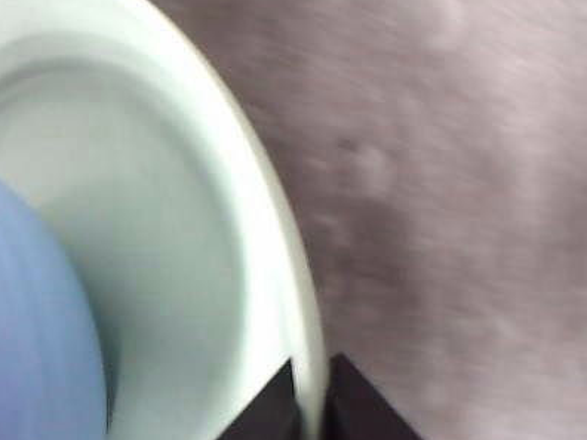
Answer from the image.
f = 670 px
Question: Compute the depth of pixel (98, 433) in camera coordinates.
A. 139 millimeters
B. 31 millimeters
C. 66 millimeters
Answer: A. 139 millimeters

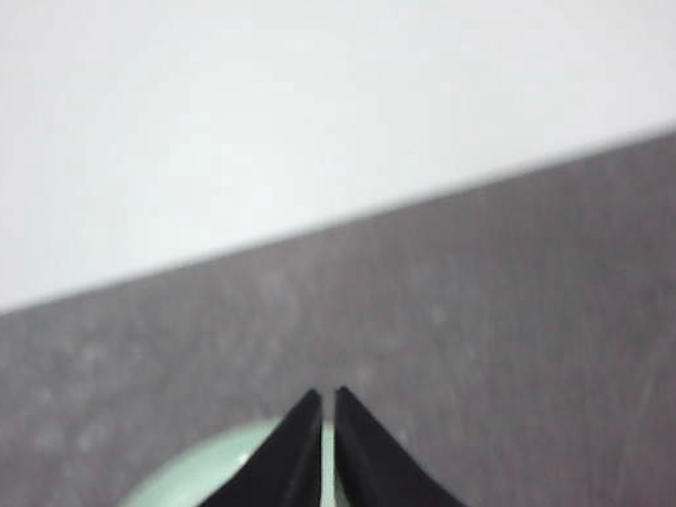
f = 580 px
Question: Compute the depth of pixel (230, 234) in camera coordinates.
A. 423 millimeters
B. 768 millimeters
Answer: B. 768 millimeters

